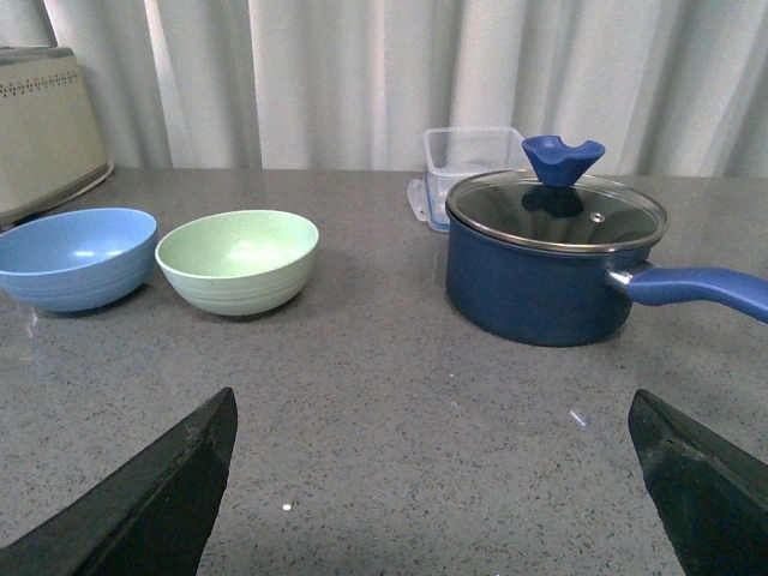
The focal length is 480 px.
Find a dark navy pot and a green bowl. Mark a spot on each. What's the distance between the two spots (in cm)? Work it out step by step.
Dark navy pot: at (552, 257), depth ≈ 32.1 cm
Green bowl: at (239, 258), depth ≈ 46.1 cm
Offset across the image ≈ 25.3 cm
Depth offset = 46.1 - 32.1 = 14.0 cm
Total distance = √(offset across the image² + depth offset²) = √(25.3² + 14.0²) = 28.9 cm
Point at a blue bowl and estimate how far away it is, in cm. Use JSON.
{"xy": [73, 257], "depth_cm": 45.4}
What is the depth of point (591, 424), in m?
0.30
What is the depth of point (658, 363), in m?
0.35
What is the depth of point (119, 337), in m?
0.38
